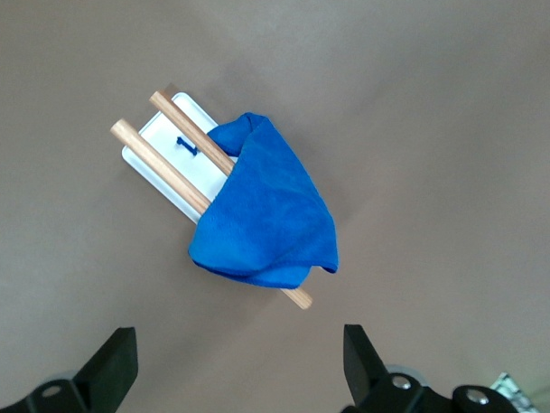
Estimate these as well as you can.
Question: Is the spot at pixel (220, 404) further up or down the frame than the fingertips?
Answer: down

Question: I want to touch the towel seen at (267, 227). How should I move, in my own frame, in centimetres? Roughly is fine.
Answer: right 1 cm, up 2 cm, forward 16 cm

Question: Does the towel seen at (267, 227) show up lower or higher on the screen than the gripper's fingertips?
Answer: higher

